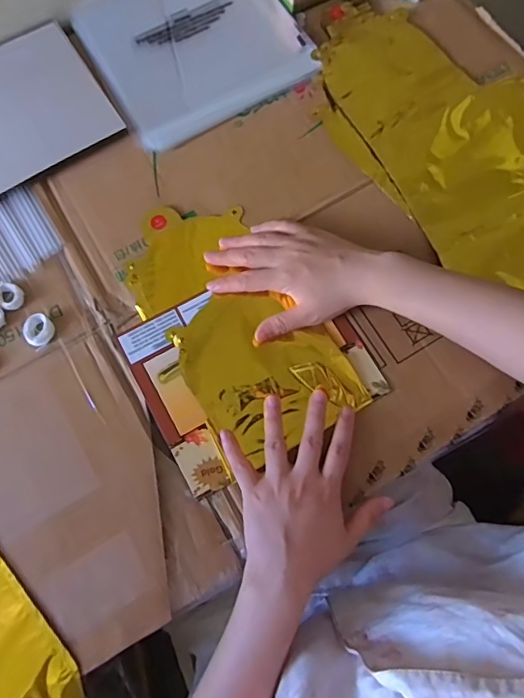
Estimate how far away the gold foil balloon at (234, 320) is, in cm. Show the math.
Endpoints: (151, 214), (298, 444)
Physical size ~ 25.4 cm
Size in the image = sqrt((298 - 151)**2 + (444 - 214)**2) = 273 px
Focal length ~ 500 px
Distance from the camera = focal length * physical size / size in the image = 500 * 25.4 / 273 = 46.5 cm
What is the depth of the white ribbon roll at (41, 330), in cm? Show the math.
Endpoints: (38, 312), (38, 348)
Physical size ~ 3.2 cm
Size in the image = 348 - 312 = 36 px
Distance from the camera = focal length * physical size / size in the image = 500 * 3.2 / 36 = 44.4 cm
